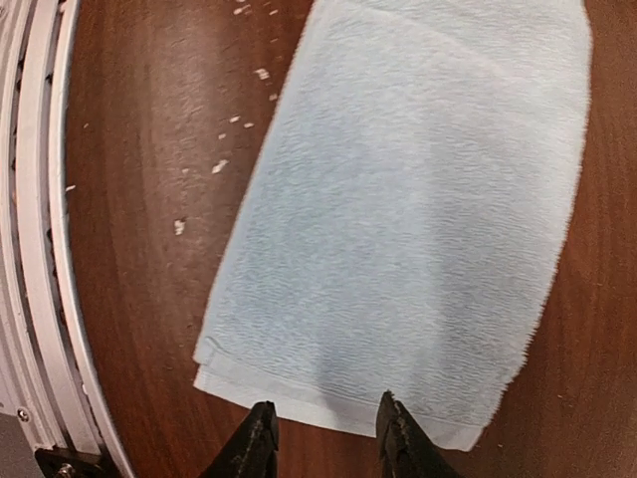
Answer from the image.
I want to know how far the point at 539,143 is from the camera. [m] 0.148 metres
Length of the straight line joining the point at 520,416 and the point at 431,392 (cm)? 6.7 centimetres
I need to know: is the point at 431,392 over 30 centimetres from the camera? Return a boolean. false
